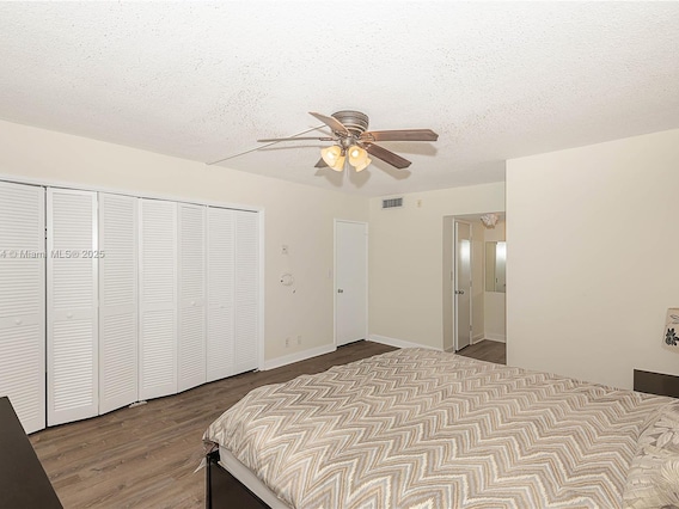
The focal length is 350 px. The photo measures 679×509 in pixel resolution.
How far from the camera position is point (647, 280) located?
3033mm

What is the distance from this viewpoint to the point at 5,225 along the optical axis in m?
2.69

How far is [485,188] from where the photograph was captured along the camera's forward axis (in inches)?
189

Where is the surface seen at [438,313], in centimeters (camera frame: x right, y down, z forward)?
(145, 88, 521)

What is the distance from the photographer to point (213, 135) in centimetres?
299

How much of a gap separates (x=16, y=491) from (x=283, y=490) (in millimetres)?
870

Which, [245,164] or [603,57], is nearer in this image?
[603,57]

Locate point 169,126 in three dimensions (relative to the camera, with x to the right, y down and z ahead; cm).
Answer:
(-136, -103, 278)

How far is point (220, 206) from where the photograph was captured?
4.06 metres

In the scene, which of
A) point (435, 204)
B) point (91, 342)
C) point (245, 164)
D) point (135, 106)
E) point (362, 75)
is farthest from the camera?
point (435, 204)

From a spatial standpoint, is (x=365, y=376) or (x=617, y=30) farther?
(x=365, y=376)

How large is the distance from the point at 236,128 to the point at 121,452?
2.66 meters

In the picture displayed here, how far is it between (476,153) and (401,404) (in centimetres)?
260

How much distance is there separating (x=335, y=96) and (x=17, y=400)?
11.1ft

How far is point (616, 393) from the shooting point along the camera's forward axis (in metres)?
2.10

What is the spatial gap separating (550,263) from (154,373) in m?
4.14

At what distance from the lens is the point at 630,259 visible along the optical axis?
311cm

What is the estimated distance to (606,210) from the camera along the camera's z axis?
10.5 feet

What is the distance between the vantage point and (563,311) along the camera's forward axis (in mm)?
3455

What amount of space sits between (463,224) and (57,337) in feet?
17.2

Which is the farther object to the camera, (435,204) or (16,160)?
(435,204)

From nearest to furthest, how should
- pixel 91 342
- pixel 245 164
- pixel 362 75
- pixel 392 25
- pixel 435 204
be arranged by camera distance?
pixel 392 25
pixel 362 75
pixel 91 342
pixel 245 164
pixel 435 204

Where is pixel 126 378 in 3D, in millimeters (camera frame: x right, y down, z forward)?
(-2062, 1196, 3350)
